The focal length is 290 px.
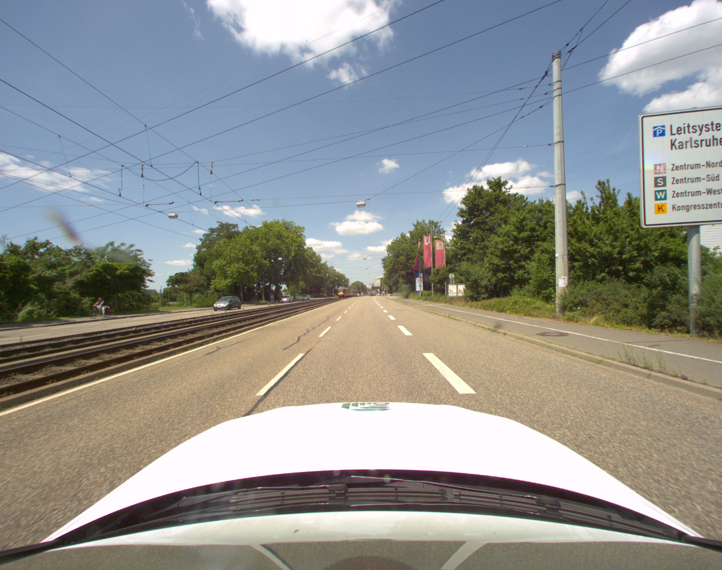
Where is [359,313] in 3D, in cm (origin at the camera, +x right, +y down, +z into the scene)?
(-10, 203, 2085)

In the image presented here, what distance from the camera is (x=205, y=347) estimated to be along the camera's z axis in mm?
8388

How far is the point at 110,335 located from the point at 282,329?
6.96 meters

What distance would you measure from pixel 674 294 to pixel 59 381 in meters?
16.9

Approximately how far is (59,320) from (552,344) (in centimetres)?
3245

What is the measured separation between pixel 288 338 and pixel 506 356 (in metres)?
6.56

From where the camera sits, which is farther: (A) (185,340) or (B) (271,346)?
(A) (185,340)

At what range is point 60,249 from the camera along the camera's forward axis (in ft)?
91.0

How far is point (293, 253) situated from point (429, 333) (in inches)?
2325

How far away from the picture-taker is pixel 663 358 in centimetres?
558

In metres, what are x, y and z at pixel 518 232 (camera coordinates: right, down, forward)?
(12.56, -4.11, 23.54)

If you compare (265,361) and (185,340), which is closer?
(265,361)

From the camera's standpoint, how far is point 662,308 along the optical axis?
8.84 metres

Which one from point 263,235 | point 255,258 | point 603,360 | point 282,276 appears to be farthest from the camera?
point 282,276

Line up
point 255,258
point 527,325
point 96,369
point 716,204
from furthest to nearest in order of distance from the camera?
point 255,258 → point 527,325 → point 716,204 → point 96,369

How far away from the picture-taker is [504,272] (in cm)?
2467

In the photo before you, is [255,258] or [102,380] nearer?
[102,380]

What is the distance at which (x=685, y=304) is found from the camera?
8.20m

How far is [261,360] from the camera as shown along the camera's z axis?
21.6ft

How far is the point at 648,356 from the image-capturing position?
5.68 m

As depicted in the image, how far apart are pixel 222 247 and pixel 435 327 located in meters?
45.5

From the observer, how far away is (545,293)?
15214 mm

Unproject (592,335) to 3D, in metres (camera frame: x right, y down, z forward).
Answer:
(6.53, 1.40, 8.22)
